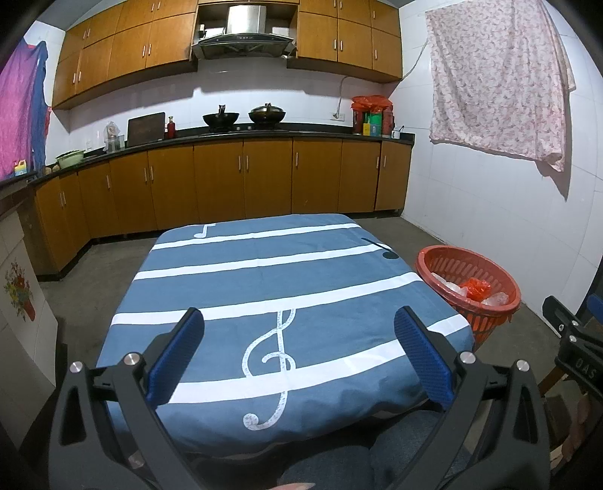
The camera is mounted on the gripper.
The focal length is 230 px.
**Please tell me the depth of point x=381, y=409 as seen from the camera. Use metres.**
0.201m

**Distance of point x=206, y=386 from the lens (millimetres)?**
203mm

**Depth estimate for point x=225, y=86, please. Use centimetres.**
172.9cm

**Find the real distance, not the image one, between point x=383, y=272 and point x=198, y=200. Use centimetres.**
160.6cm

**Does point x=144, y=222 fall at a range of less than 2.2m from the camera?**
Yes

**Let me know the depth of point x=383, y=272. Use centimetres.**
41.6cm

